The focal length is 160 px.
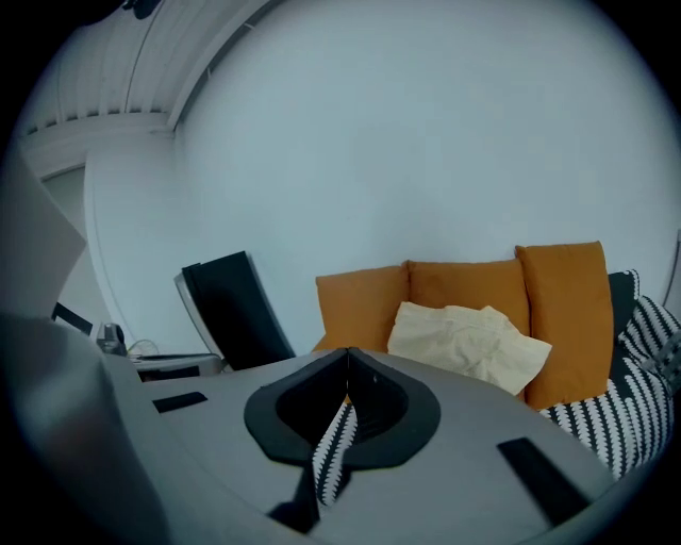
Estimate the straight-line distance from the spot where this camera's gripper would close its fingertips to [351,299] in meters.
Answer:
0.440

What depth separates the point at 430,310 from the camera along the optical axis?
41.1 centimetres

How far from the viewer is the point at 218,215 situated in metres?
0.919

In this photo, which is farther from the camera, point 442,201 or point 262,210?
point 262,210

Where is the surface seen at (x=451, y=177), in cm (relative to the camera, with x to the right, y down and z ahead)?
(31.9, -29.1, 40.9)

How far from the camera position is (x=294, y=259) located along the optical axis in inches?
30.83

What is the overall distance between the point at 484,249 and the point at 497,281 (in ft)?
0.408

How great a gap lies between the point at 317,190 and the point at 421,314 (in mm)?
587

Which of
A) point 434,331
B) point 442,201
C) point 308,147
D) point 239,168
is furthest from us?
point 239,168

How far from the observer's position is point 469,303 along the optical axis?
14.91 inches

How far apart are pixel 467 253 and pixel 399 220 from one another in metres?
0.259

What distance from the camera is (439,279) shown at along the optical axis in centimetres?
44.1

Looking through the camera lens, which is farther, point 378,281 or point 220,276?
point 220,276

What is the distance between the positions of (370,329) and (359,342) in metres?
0.057

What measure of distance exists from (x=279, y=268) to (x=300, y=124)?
28.25 inches

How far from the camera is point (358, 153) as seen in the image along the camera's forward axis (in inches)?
19.44

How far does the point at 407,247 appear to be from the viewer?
549 mm

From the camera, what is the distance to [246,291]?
88.5cm

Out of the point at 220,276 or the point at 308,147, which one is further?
the point at 220,276

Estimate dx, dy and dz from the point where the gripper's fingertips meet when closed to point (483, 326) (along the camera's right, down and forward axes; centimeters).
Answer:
(31.7, 7.5, 18.9)

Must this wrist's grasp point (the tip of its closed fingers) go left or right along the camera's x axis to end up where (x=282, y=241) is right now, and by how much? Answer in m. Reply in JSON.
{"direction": "left", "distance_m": 0.332}

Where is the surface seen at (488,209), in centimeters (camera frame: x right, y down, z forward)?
(44.0, -19.4, 39.2)

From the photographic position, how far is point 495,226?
0.400m

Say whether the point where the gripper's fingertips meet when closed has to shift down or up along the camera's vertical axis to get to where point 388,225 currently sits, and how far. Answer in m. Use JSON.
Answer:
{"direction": "up", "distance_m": 0.214}

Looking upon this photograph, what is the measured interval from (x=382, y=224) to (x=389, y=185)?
5.30 inches

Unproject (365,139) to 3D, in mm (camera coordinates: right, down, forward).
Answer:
(57, -453, 465)

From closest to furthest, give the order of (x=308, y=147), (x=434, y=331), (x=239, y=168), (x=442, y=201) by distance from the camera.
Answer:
(x=434, y=331) < (x=442, y=201) < (x=308, y=147) < (x=239, y=168)
